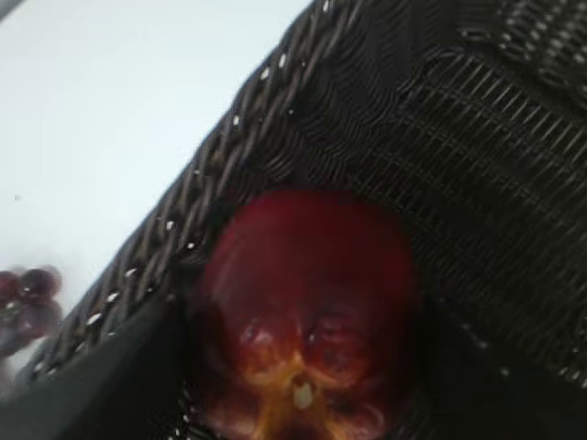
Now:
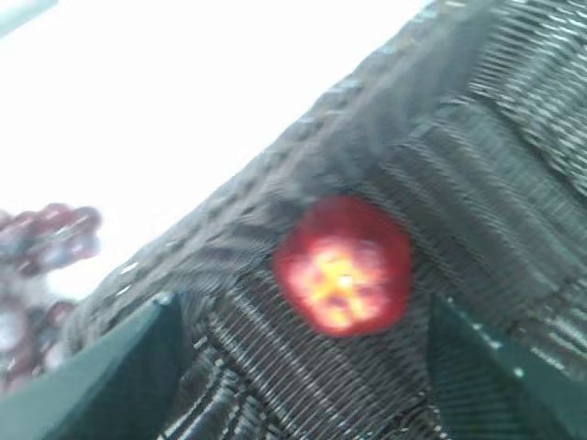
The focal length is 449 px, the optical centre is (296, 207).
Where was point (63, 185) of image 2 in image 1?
out of view
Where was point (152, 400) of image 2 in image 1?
on the gripper
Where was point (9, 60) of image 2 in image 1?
out of view
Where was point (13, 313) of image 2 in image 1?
out of view
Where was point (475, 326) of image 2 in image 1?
on the gripper
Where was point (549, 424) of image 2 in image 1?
on the gripper
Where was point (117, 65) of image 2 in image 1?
out of view
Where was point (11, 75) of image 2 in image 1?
out of view
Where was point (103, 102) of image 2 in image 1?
out of view
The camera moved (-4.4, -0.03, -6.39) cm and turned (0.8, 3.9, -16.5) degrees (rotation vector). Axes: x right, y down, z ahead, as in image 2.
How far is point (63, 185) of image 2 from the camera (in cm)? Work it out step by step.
Same point in image 1: out of view, so can't triangulate
Depth ~ 29.0 cm
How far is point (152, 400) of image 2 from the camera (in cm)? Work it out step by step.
Same point in image 1: it moves with the camera, so can't triangulate
Depth ~ 10.1 cm
